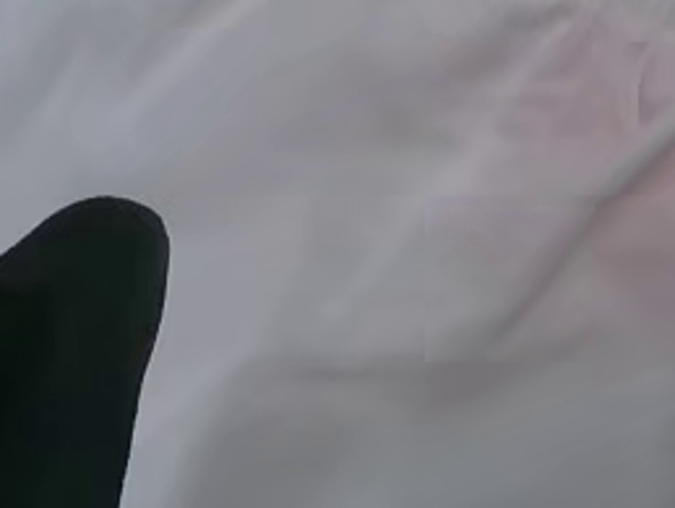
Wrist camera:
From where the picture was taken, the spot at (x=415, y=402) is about 19.7 cm away.
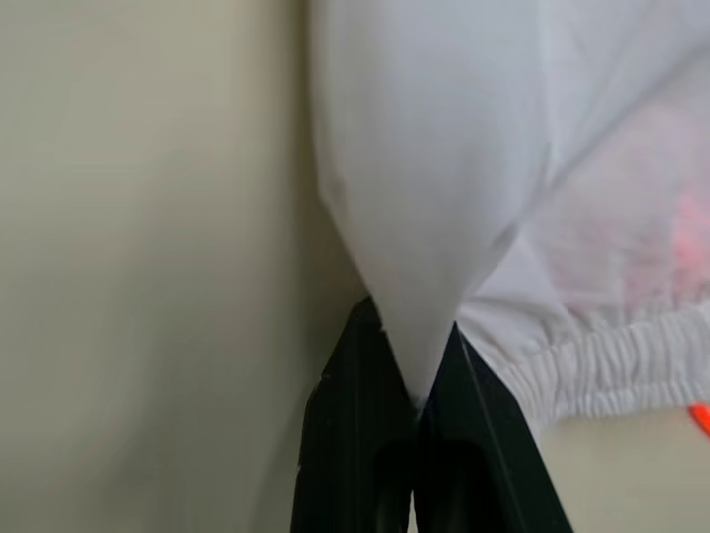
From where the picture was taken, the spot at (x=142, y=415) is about 7.7 cm away.
